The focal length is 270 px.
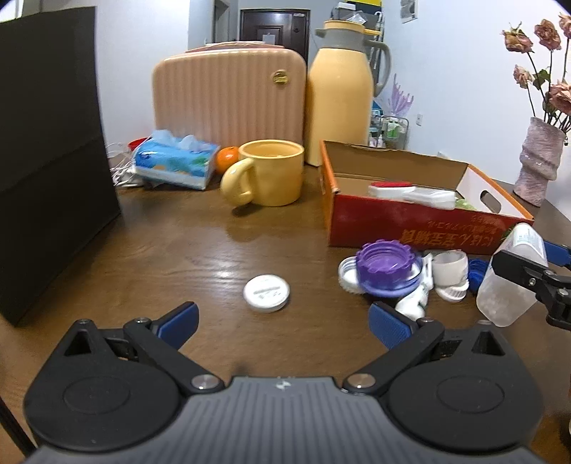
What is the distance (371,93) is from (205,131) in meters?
0.34

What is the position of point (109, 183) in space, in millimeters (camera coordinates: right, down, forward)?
(-258, -72, 327)

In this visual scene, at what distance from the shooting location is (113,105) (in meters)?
2.29

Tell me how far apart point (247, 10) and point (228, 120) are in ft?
15.20

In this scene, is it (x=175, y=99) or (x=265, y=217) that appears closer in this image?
(x=265, y=217)

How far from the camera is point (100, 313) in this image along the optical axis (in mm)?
210

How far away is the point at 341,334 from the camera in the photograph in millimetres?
214

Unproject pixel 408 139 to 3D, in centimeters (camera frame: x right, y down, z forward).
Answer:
(97.6, -73.4, 187.0)

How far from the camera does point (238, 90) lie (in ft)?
1.44

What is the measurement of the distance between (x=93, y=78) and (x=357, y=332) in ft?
1.41

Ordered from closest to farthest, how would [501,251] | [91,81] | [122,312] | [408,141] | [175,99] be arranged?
[501,251]
[122,312]
[91,81]
[175,99]
[408,141]

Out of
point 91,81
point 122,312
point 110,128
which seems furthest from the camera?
point 110,128

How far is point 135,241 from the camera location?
0.31 metres

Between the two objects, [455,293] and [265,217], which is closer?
[455,293]

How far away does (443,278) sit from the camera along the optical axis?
0.795ft

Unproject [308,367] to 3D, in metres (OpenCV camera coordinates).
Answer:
(0.018, 0.104, 0.187)

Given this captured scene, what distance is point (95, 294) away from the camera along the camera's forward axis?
0.751ft

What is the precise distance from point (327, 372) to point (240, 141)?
44.0 centimetres

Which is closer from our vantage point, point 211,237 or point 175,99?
point 211,237

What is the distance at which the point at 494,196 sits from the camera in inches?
14.58

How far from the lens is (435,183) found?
48.7cm

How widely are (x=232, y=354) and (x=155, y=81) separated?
499 mm

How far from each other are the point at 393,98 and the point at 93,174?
252.5 cm
